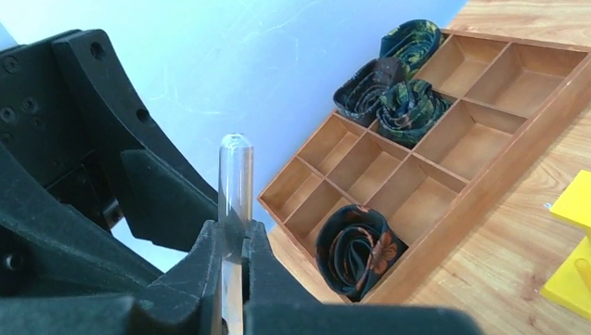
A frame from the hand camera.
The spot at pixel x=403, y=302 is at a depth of 425 mm.
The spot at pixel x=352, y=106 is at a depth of 593 mm.
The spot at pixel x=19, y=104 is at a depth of 137 mm.
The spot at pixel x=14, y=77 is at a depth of 135 mm.
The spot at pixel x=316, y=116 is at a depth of 639 mm.
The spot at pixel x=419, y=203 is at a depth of 482 mm.
